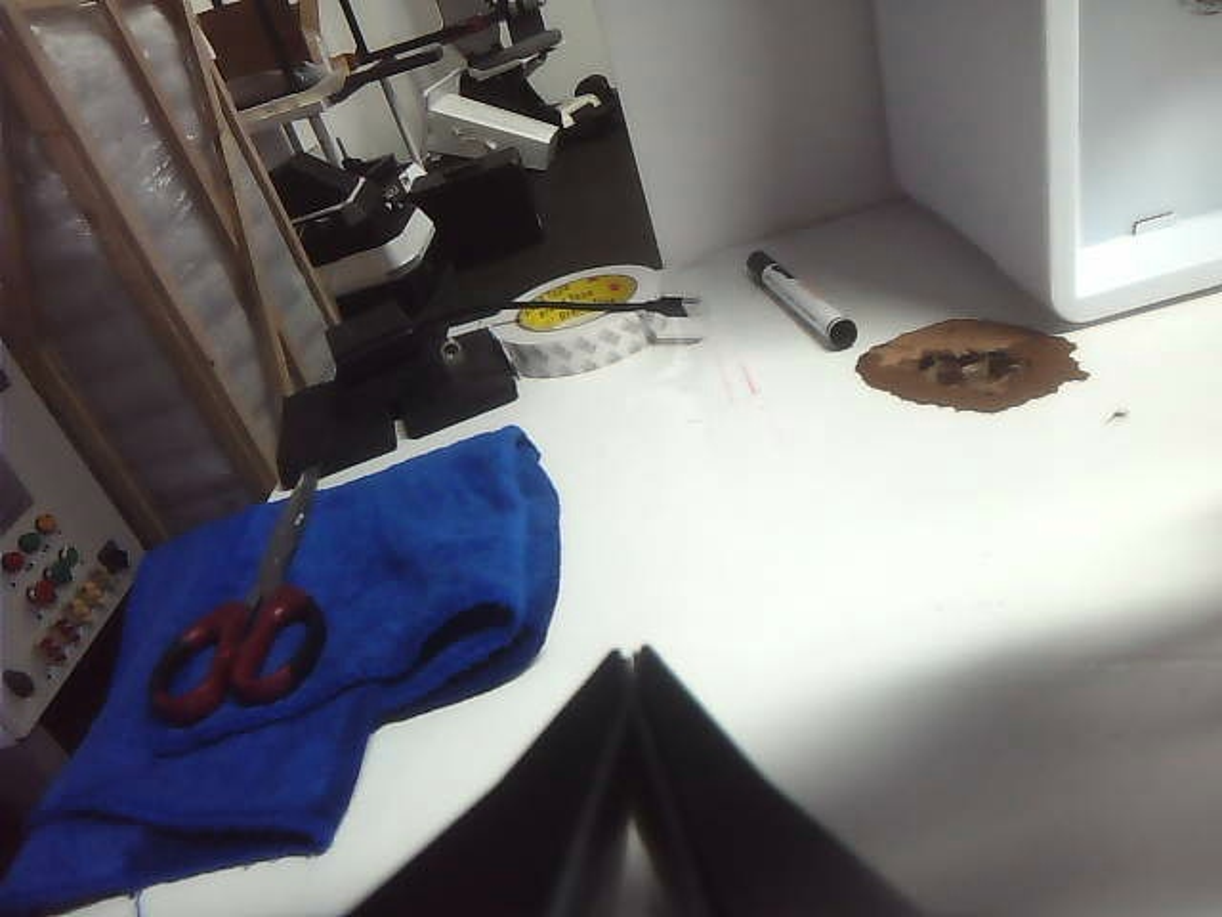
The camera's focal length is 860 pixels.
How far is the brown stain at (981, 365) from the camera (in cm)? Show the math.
Actual size: about 10.8 cm
Endpoints: (862, 355), (1087, 375)
Size in pixels = sqrt((1087 - 862)^2 + (375 - 355)^2) = 226 px
Distance from the camera = focal length * actual size / size in pixels = 860 * 10.8 / 226 = 41.1 cm
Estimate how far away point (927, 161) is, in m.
0.549
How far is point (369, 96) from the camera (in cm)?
461.6
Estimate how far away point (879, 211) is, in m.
0.619
